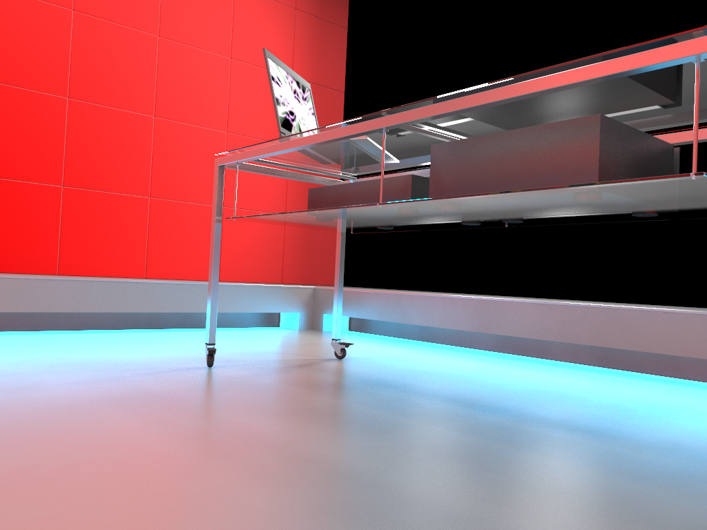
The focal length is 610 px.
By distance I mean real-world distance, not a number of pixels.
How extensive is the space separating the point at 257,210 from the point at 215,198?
2288 millimetres

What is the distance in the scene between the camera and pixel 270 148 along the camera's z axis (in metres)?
1.74

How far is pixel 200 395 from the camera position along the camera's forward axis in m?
1.51

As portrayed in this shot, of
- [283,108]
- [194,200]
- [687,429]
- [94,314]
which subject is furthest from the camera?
[194,200]

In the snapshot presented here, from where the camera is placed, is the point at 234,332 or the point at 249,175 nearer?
the point at 234,332

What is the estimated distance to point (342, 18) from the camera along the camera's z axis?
4.73 metres

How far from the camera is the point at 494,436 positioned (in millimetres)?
1231

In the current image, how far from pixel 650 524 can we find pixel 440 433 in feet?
1.59

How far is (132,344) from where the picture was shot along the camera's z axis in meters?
2.46

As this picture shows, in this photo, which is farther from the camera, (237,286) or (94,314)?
(237,286)

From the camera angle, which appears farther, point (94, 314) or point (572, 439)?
point (94, 314)

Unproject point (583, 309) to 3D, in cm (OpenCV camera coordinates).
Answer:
(86, 17, 231)

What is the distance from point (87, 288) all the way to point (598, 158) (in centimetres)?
233

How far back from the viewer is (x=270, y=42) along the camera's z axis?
14.1 ft

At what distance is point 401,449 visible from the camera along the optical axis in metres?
1.10

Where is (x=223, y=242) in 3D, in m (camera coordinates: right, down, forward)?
(-0.87, -0.15, 4.09)

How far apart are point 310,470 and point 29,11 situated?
11.0ft

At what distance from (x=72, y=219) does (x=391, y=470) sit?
10.00 feet

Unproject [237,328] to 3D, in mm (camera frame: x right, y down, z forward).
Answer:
(-653, 357, 3460)

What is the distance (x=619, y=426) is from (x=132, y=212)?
309 centimetres

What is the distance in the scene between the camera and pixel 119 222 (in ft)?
11.9

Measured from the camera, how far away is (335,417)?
134 cm

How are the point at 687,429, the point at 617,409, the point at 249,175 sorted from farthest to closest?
1. the point at 249,175
2. the point at 617,409
3. the point at 687,429
